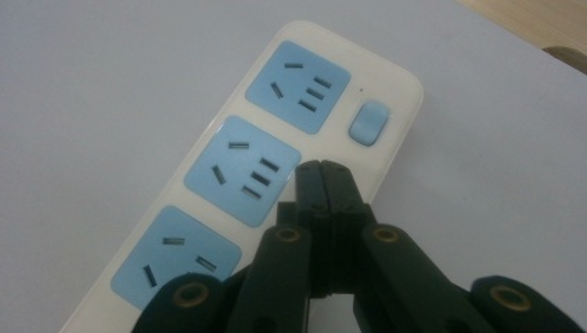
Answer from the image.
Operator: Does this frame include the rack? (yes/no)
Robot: No.
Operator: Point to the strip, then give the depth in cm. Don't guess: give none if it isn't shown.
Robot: (276,168), 11.8cm
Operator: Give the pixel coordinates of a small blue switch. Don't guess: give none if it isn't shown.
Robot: (368,122)
